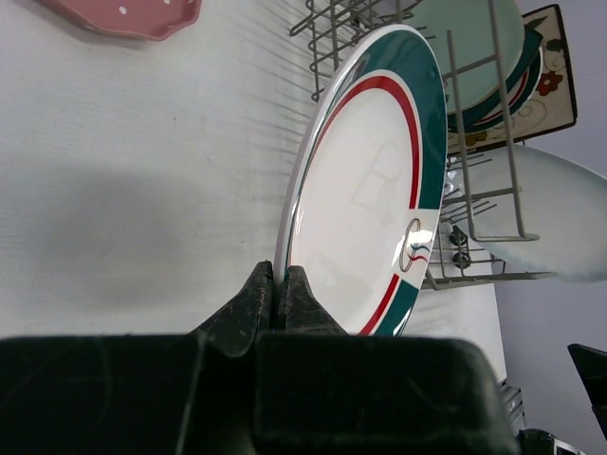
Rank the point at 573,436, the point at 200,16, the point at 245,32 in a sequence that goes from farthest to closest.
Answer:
the point at 573,436 → the point at 245,32 → the point at 200,16

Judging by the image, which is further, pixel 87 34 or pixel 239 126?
pixel 239 126

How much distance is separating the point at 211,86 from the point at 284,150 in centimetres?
11.0

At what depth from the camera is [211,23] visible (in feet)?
1.32

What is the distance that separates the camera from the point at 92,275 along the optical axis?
0.28m

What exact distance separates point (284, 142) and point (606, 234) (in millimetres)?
543

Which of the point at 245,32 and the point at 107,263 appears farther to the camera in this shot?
the point at 245,32

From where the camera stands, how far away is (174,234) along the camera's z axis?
1.099 ft

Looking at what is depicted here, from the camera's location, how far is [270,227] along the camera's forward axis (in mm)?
421

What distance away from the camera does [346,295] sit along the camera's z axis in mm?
226

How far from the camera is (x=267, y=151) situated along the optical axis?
0.43 m

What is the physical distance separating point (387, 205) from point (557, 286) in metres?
0.88

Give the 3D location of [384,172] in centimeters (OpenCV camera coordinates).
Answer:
(5.6, -3.8, 23.8)

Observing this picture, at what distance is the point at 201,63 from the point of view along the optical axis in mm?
383

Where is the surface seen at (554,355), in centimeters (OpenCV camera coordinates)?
(62.8, 30.4, 89.6)

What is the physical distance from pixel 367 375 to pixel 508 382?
1.14 metres

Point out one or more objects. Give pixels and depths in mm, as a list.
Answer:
- tilted teal-and-red-rimmed plate (365, 180): 223 mm

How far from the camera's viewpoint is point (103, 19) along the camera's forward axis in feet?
1.00
